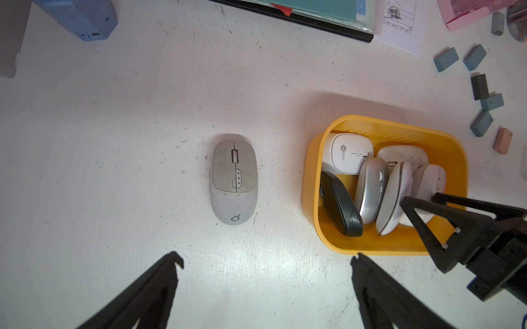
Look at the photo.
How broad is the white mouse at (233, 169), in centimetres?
6.0 centimetres
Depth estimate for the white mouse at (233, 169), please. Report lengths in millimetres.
234 millimetres
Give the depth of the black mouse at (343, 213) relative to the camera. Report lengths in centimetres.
23.6 centimetres
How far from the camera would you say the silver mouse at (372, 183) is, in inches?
10.6 inches
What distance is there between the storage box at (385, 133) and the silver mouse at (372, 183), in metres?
0.071 metres
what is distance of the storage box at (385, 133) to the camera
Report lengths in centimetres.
26.8 centimetres
